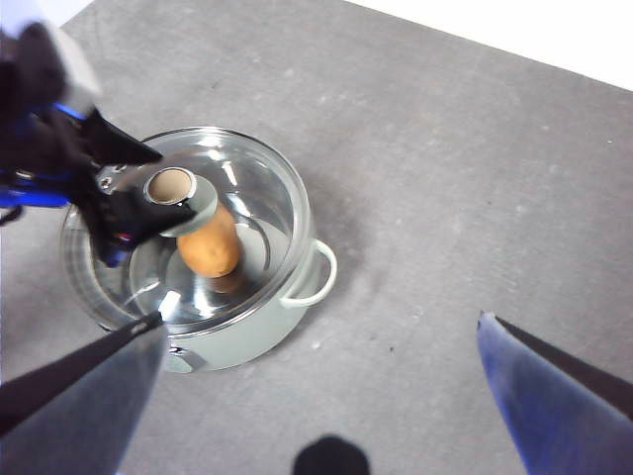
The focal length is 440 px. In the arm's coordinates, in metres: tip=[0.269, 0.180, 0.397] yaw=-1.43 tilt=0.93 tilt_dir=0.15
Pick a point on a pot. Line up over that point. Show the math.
Pot: pixel (297, 287)
Where the gripper would land: (324, 458)
Offset right in the picture: about -0.026 m
Offset up in the picture: about 0.134 m
Picture right, in the arm's axes = (cos(yaw), sin(yaw)) = (cos(-1.43), sin(-1.43)) = (0.140, -0.990)
Picture up, in the arm's axes = (-sin(yaw), cos(yaw)) = (0.990, 0.140)
Move = offset right * picture right + offset up * picture up = -0.026 * (0.140, -0.990) + 0.134 * (0.990, 0.140) = (0.129, 0.044) m
Target = tip + move = (0.269, 0.180) + (0.129, 0.044) = (0.398, 0.224) m
Length of the move = sqrt(0.129^2 + 0.044^2) = 0.136 m
Lined up already (within 0.02 m)? 0.136 >= 0.02, so no
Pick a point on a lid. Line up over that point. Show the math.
Lid: pixel (247, 189)
Where the gripper would land: (324, 458)
Offset right in the picture: about -0.091 m
Offset up in the picture: about 0.269 m
Picture right, in the arm's axes = (cos(yaw), sin(yaw)) = (cos(-1.43), sin(-1.43)) = (0.140, -0.990)
Picture up, in the arm's axes = (-sin(yaw), cos(yaw)) = (0.990, 0.140)
Move = offset right * picture right + offset up * picture up = -0.091 * (0.140, -0.990) + 0.269 * (0.990, 0.140) = (0.254, 0.128) m
Target = tip + move = (0.269, 0.180) + (0.254, 0.128) = (0.523, 0.308) m
Length of the move = sqrt(0.254^2 + 0.128^2) = 0.284 m
Lined up already (within 0.02 m)? 0.284 >= 0.02, so no
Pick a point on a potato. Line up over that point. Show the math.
Potato: pixel (209, 247)
Where the gripper would land: (324, 458)
Offset right in the picture: about -0.121 m
Offset up in the picture: about 0.185 m
Picture right, in the arm's axes = (cos(yaw), sin(yaw)) = (cos(-1.43), sin(-1.43)) = (0.140, -0.990)
Picture up, in the arm's axes = (-sin(yaw), cos(yaw)) = (0.990, 0.140)
Move = offset right * picture right + offset up * picture up = -0.121 * (0.140, -0.990) + 0.185 * (0.990, 0.140) = (0.166, 0.146) m
Target = tip + move = (0.269, 0.180) + (0.166, 0.146) = (0.435, 0.326) m
Length of the move = sqrt(0.166^2 + 0.146^2) = 0.221 m
Lined up already (within 0.02 m)? 0.221 >= 0.02, so no
